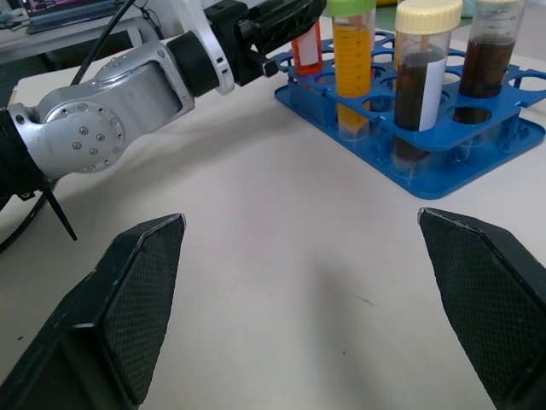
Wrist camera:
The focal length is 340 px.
estimated depth of point column 296, row 253 - 20.8 cm
point column 252, row 303 camera depth - 18.7 cm
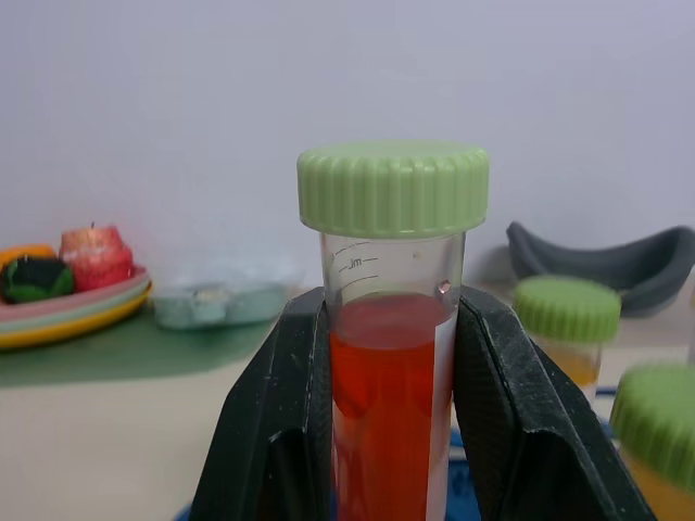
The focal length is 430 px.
estimated depth of point column 70, row 277 - 44.1 cm
point column 340, row 186 camera depth - 6.8 cm
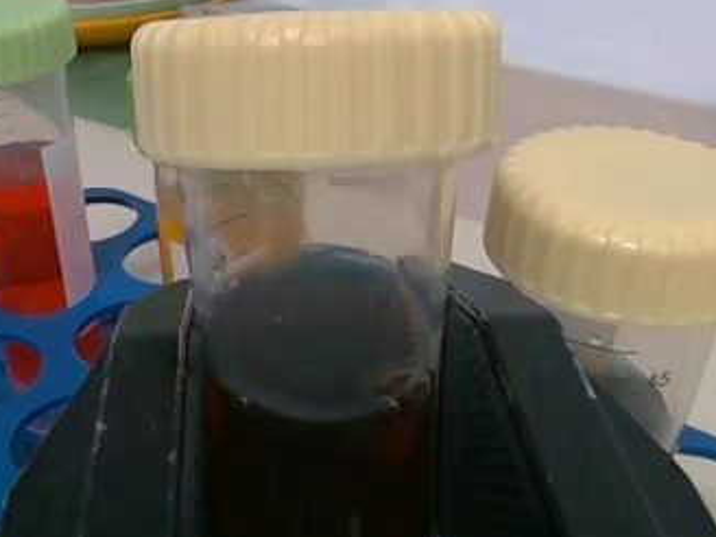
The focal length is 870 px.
estimated depth of point column 418, row 442 - 8.0 cm
point column 701, row 311 camera depth - 11.5 cm
